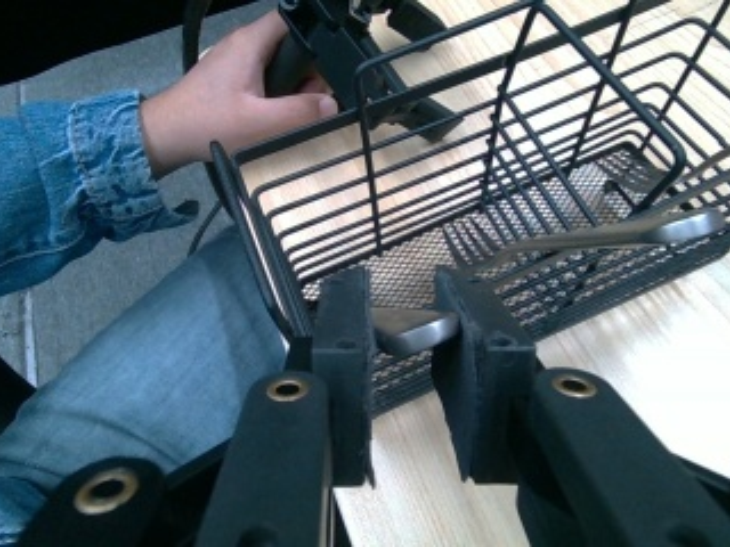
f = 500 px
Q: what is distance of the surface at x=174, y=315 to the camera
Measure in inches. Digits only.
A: 15.7
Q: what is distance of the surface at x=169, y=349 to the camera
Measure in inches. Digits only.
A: 15.0
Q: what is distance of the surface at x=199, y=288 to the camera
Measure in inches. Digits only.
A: 16.3
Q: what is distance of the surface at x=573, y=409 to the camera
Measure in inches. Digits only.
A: 2.6
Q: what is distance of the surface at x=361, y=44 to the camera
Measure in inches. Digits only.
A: 11.0
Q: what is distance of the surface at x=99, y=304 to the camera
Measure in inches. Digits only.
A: 42.5
